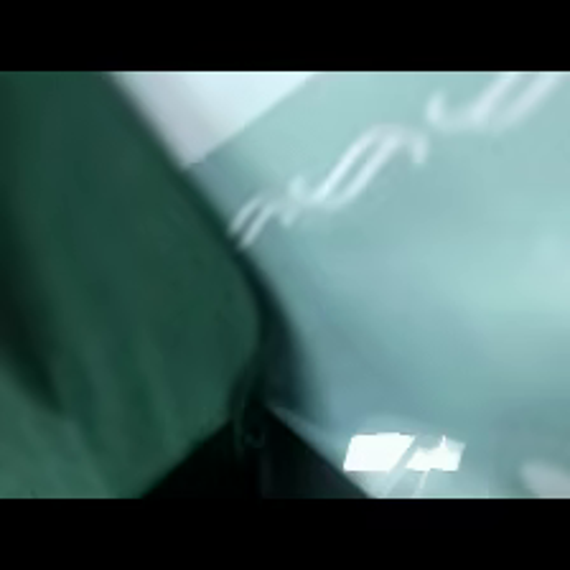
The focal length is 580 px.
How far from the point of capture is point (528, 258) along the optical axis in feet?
0.377

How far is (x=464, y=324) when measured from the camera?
13.1 centimetres

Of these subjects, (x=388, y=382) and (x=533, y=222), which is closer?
(x=533, y=222)

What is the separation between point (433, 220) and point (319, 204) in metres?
0.028

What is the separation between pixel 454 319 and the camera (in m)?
0.132

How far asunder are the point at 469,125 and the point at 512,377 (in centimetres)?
5.7

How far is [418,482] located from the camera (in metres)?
0.165

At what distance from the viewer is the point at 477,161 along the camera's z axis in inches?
4.37

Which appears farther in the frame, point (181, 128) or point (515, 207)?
point (181, 128)

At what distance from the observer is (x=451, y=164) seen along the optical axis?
4.50 inches

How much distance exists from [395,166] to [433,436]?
2.87 inches

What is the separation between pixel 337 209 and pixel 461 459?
0.073 metres

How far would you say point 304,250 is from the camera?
150 millimetres

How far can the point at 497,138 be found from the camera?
107 mm

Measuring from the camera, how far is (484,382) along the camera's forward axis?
0.136 m

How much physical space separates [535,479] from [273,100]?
109mm

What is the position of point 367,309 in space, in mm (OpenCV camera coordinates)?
(30, -2, 146)

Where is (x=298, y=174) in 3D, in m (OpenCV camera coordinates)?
(0.012, -0.034, 0.139)

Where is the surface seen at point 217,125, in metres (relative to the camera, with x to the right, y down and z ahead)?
(-0.008, -0.048, 0.147)
